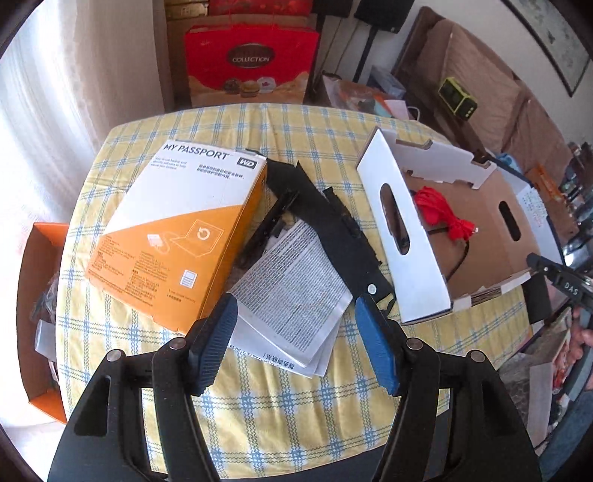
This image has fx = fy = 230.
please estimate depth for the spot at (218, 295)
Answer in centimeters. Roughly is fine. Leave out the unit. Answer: 15
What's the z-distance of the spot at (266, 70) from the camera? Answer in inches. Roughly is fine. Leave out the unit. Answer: 19
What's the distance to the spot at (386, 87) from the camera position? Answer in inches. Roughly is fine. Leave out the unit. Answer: 30
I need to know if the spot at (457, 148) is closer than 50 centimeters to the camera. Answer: Yep
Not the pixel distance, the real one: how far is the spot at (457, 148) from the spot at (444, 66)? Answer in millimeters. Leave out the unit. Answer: 783
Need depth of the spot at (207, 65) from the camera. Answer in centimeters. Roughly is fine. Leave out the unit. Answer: 42
